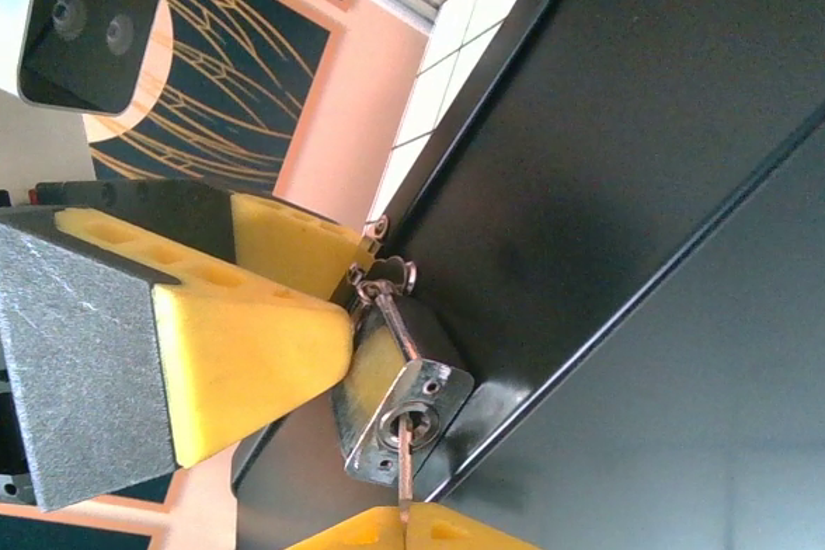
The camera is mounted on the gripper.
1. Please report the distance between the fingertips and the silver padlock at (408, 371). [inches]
1.2 in.
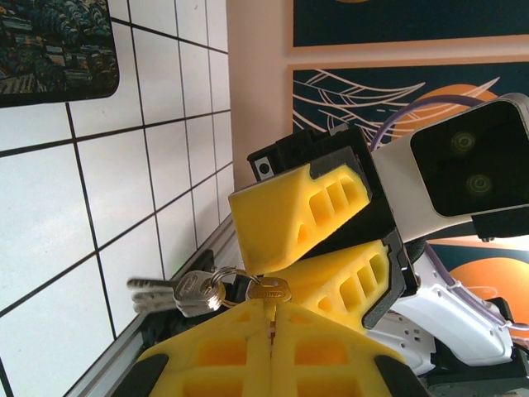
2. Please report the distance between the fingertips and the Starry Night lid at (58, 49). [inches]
5.8 in.
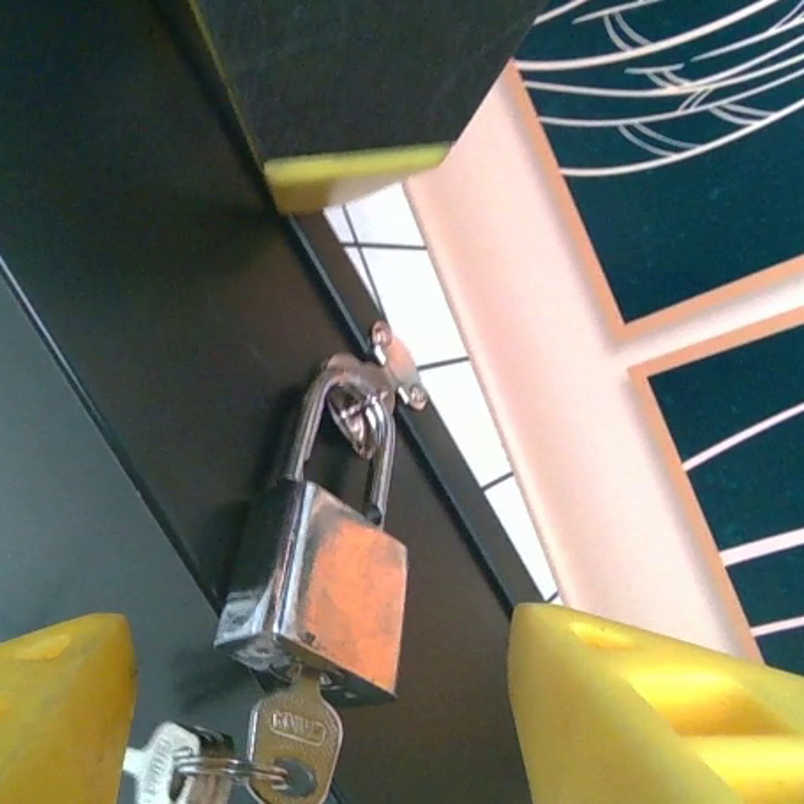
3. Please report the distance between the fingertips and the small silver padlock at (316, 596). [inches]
0.6 in.
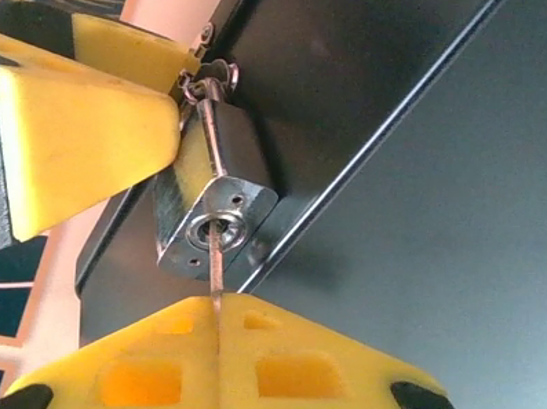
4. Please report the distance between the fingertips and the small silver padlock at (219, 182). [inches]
1.3 in.
